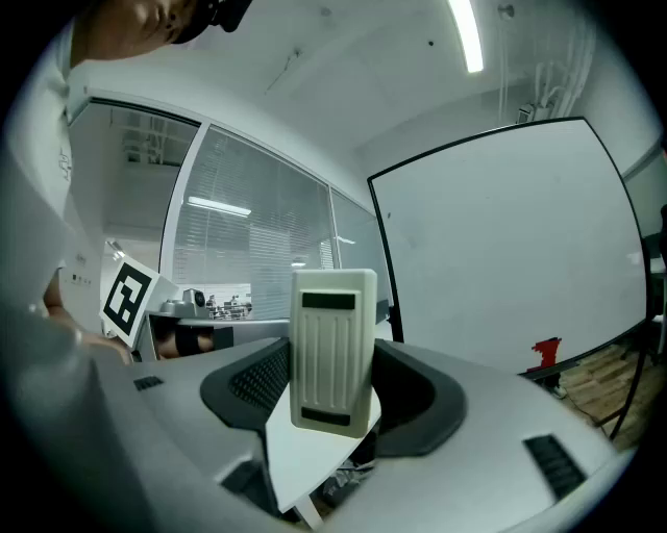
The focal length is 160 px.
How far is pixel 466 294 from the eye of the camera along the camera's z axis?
1.400 ft

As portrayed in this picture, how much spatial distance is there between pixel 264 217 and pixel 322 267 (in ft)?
2.03

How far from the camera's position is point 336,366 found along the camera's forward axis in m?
0.08

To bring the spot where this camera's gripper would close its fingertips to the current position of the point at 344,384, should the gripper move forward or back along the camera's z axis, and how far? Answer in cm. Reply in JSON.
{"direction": "back", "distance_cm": 2.8}

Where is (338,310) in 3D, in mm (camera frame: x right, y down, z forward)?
(2, 26, 87)

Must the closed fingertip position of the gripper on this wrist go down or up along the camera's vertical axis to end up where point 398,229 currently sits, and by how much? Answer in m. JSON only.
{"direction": "up", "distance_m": 0.189}

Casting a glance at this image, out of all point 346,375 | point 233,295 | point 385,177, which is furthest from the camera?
point 233,295

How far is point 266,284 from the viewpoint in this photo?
931 millimetres

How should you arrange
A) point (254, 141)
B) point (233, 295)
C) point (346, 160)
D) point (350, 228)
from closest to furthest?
point (233, 295), point (254, 141), point (350, 228), point (346, 160)

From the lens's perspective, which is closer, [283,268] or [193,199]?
[193,199]

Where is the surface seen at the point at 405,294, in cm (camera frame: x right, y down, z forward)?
(26.6, 11.0, 55.0)

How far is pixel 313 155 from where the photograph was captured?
60.31 inches

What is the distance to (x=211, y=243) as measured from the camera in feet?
2.32

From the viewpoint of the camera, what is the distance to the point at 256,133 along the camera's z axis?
1006mm

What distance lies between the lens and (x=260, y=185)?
0.99 meters

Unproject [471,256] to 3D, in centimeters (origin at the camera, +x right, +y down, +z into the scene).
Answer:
(45.3, -2.6, 42.3)

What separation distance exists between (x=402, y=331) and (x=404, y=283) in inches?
7.23

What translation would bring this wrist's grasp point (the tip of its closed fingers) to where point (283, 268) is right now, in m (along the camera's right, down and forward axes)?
(-0.337, -0.028, 0.946)

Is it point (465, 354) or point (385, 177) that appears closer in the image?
point (465, 354)

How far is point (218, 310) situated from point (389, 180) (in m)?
1.02

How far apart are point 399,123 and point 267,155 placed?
236.7cm

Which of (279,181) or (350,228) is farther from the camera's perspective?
(350,228)

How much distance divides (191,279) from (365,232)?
193.7 cm

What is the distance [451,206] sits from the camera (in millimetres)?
463

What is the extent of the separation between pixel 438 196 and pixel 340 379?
0.64 metres

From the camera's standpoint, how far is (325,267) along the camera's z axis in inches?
54.13

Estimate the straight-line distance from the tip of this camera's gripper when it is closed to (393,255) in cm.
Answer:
54.2
